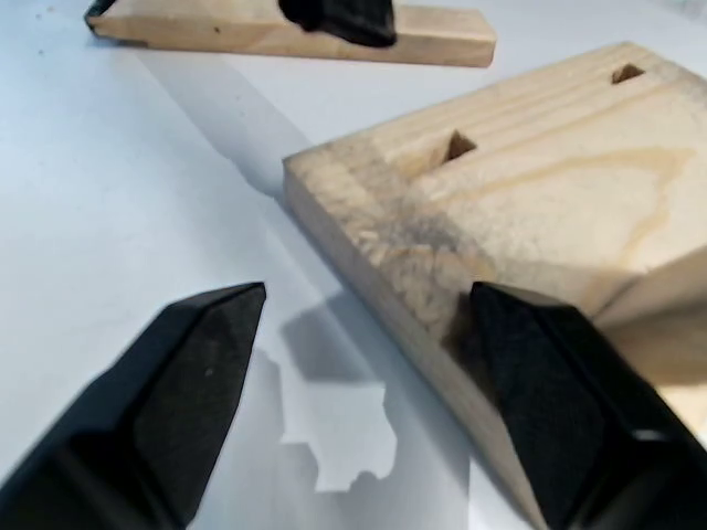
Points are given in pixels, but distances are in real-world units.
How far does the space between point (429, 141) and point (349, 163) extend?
0.039m

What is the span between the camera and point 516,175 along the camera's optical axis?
5.12 inches

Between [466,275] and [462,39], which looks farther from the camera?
[462,39]

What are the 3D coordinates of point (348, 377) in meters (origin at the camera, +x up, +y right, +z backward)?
(-0.031, -0.003, -0.110)

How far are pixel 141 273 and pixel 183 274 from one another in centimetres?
1.4

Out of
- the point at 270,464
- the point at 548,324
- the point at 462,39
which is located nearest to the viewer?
the point at 548,324

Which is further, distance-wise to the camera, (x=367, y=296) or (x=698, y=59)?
(x=698, y=59)

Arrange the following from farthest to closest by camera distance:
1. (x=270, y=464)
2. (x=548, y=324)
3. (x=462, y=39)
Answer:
(x=462, y=39) > (x=270, y=464) > (x=548, y=324)

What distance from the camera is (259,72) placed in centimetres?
20.5

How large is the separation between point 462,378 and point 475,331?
0.014 metres

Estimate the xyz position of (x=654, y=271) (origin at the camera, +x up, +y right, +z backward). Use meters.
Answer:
(0.004, 0.100, -0.113)

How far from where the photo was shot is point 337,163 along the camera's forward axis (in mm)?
128

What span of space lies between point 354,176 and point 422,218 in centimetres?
3.1

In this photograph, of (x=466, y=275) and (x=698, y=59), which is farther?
(x=698, y=59)

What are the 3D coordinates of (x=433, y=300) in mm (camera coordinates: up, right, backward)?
(-6, 23, -100)

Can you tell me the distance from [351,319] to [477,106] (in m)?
0.116

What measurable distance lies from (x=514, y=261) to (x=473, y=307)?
26 millimetres

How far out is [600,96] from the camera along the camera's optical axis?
0.166 m

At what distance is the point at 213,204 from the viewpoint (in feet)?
0.471

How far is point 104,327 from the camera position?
109mm

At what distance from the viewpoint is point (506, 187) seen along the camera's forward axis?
0.414ft

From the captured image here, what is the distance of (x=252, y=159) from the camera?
162 mm

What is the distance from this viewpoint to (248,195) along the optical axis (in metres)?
0.148
